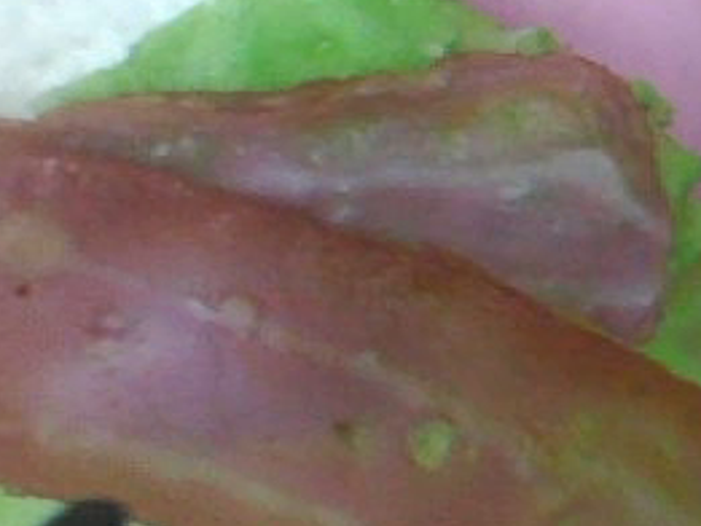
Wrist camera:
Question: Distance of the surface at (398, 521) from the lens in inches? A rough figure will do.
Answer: 5 inches.

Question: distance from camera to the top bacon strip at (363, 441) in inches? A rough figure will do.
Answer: 5 inches.

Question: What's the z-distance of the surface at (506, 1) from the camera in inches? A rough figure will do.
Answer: 7 inches.

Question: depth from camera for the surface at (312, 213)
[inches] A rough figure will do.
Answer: 6 inches.

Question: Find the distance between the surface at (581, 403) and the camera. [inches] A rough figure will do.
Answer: 4 inches.

